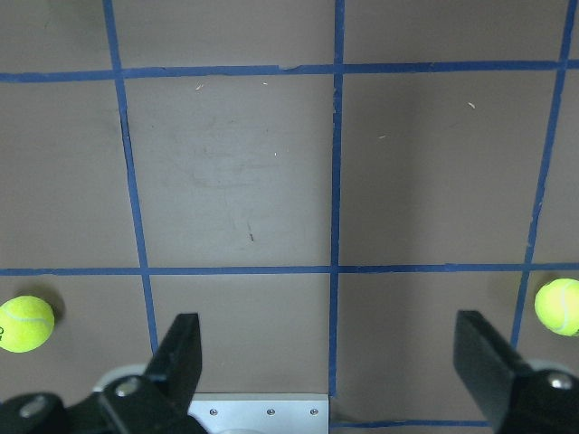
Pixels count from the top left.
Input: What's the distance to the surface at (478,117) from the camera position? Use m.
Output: 0.474
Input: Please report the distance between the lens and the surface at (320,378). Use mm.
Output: 591
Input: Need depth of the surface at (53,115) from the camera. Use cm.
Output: 48.1
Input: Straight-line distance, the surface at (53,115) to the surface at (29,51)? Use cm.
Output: 7.0
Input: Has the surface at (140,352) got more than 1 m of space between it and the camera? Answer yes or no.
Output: No
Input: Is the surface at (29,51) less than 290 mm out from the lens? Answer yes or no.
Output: No
